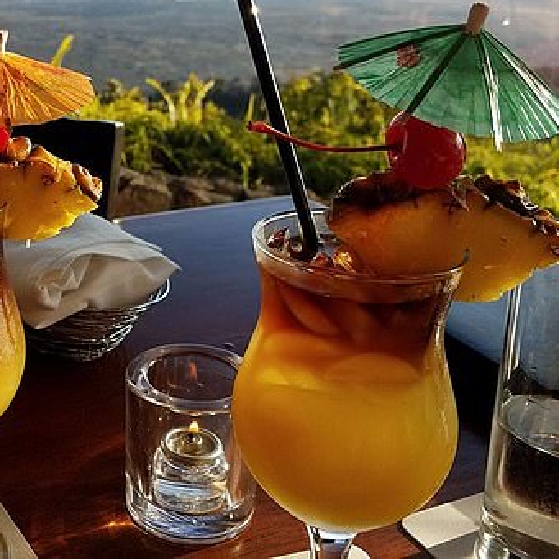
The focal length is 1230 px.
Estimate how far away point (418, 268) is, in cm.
48.4
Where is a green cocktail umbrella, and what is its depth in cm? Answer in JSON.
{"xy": [456, 81], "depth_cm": 46.0}
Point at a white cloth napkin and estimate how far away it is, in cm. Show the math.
Location: (84, 271)
Edge pixels: (12, 282), (172, 261)
Apparent span = √((172 − 12)² + (282 − 261)²) = 161 px
True span ≈ 9.1 cm
Depth = focal length × true span ÷ apparent span = 1230 × 9.1 ÷ 161 = 69.5 cm
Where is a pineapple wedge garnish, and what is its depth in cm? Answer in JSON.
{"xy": [448, 231], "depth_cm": 47.5}
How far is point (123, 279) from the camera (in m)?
0.692
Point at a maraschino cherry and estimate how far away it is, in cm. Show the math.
Location: (404, 149)
Edge pixels: (248, 127), (464, 158)
Apparent span = √((464 − 248)² + (158 − 127)²) = 218 px
True span ≈ 8.4 cm
Depth = focal length × true span ÷ apparent span = 1230 × 8.4 ÷ 218 = 47.4 cm
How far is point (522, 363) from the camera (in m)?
0.521
